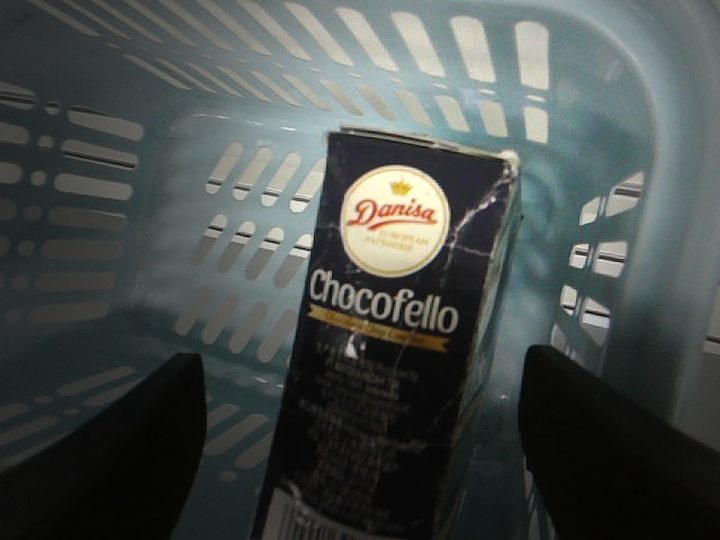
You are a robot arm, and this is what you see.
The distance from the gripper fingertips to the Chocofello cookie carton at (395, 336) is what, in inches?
0.7 inches
